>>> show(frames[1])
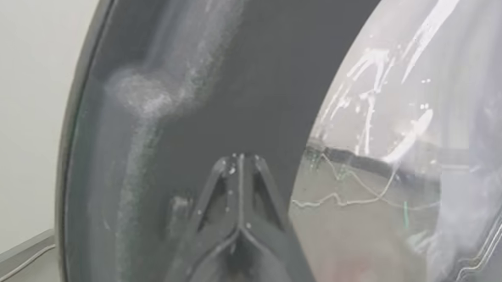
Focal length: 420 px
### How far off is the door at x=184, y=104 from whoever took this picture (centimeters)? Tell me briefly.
That's 12.7 cm.

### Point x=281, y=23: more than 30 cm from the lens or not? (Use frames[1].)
no

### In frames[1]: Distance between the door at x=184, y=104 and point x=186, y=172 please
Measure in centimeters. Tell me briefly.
It comes to 2.3 cm.

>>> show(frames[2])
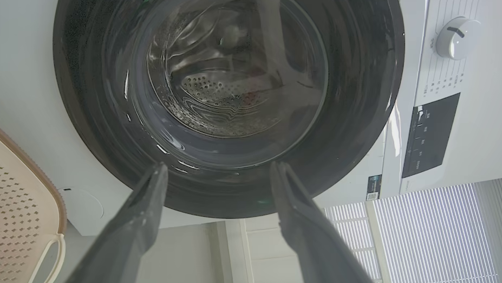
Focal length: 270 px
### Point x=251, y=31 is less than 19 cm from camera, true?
no

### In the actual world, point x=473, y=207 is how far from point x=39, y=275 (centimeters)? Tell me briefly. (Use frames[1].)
Around 99.5 cm, point to point.

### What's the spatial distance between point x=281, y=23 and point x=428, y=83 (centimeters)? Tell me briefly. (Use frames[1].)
Approximately 7.8 cm.

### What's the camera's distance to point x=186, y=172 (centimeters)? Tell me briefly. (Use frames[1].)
Roughly 13.5 cm from the viewpoint.

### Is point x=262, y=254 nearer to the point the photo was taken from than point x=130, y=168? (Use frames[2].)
no

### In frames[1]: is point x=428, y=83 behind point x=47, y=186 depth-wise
no

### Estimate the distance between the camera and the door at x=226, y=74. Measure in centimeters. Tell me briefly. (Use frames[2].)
Maybe 46.9 cm.

